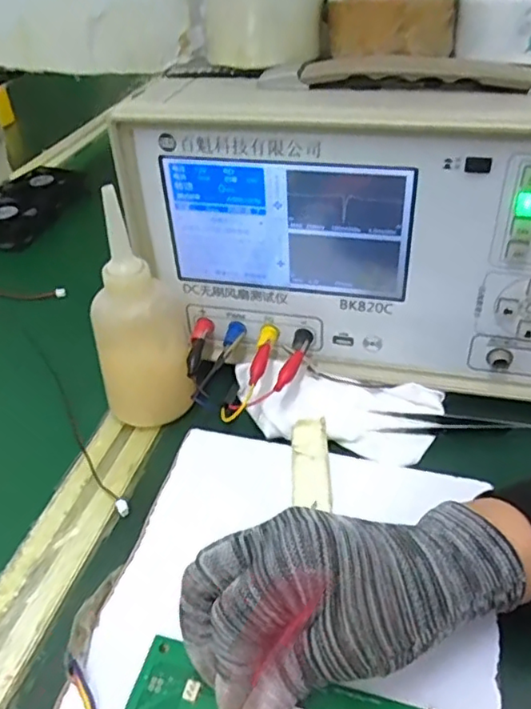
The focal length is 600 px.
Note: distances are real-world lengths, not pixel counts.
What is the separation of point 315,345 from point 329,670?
233mm

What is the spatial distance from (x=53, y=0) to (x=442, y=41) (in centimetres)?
34.4

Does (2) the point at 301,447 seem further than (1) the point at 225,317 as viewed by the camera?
No

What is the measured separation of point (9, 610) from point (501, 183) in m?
0.356

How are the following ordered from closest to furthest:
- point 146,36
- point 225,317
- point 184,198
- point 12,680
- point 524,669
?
1. point 12,680
2. point 524,669
3. point 184,198
4. point 225,317
5. point 146,36

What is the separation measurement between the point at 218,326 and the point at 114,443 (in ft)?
0.366

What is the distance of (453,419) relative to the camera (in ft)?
1.307

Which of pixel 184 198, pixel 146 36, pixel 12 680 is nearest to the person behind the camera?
pixel 12 680

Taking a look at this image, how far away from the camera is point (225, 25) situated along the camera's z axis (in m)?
0.388

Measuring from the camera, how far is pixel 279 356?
1.431ft

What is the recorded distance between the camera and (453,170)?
0.330m

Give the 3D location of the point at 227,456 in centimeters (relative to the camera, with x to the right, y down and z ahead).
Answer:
(-2.4, 6.4, 37.9)

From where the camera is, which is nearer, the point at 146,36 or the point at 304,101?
the point at 304,101

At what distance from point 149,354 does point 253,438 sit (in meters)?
0.088

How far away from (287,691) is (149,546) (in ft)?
0.382

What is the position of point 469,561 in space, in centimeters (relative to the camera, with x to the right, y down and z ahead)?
(8.9, 9.0, 26.0)

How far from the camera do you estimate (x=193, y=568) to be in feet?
0.861

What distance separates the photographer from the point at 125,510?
0.369m

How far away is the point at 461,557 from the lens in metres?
0.261

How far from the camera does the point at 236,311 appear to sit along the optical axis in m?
0.430

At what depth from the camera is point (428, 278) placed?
44.5 centimetres

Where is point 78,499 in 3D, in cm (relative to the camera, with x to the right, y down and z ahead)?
(-11.8, 9.2, 38.1)

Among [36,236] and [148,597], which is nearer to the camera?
[148,597]
